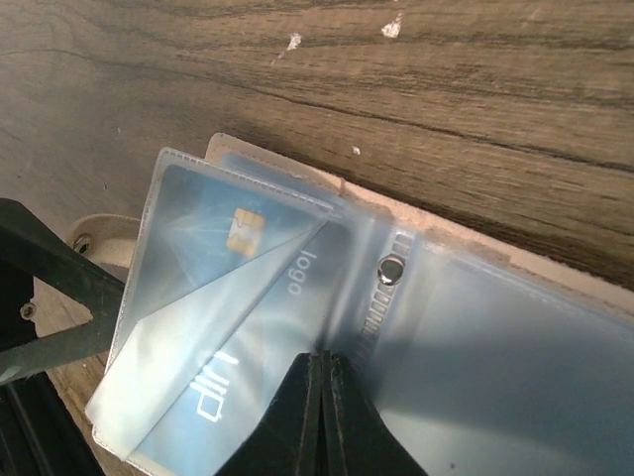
**Question:** For the blue credit card at <214, 248> to be deleted by the crop, which half of the frame should be trimmed off, left or right?
**Answer:** Left.

**Question:** Suppose the camera were aimed squarely at the spine rivet at <393, 267>. Which way, right or left, should it pan to center the blue credit card at <214, 248>?
**Answer:** Left.

